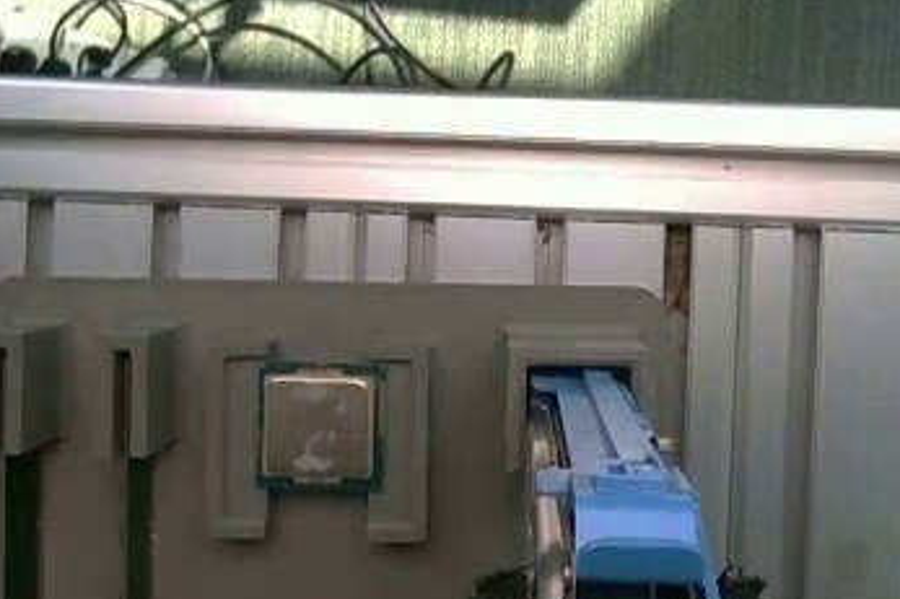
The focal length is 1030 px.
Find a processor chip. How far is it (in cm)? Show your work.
Location: (317, 411)
Edges: (320, 366), (320, 488)
Span in pixels = 488 − 366 = 122 px
Actual span ≈ 3.6 cm
Depth = focal length × actual span / span in pixels = 1030 × 3.6 / 122 = 30.4 cm
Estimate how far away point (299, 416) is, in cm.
29.7
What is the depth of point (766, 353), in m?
0.32
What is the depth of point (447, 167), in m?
0.32
